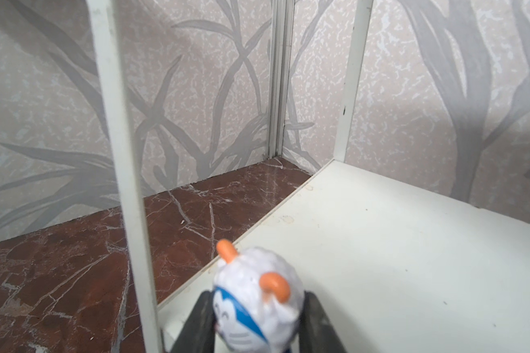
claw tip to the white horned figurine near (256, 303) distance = 2cm
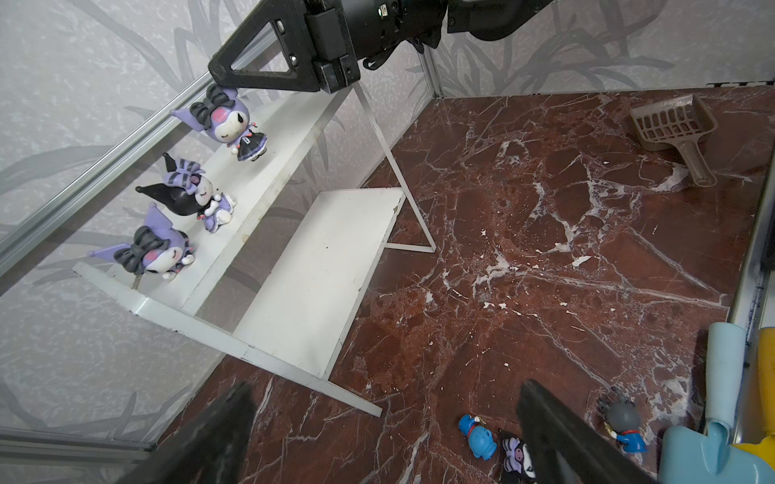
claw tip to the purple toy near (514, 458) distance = 31cm
